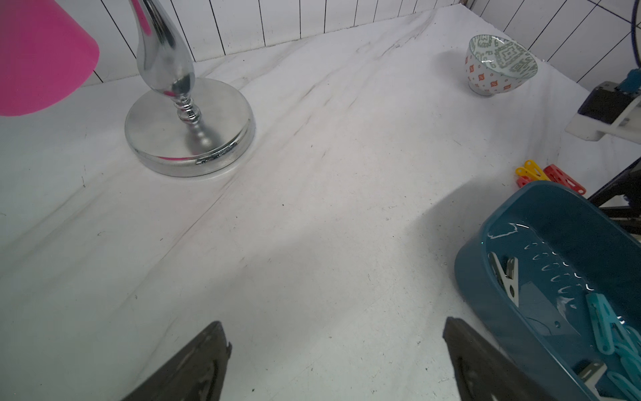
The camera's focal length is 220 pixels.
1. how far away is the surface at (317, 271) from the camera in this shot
It's roughly 230 mm from the lens.
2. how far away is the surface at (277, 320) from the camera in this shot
It's roughly 205 mm from the lens.
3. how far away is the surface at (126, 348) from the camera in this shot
It's roughly 183 mm from the lens.
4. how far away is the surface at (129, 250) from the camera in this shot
It's roughly 217 mm from the lens.
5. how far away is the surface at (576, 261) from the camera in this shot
It's roughly 264 mm from the lens.
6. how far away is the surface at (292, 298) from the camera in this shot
It's roughly 215 mm from the lens.
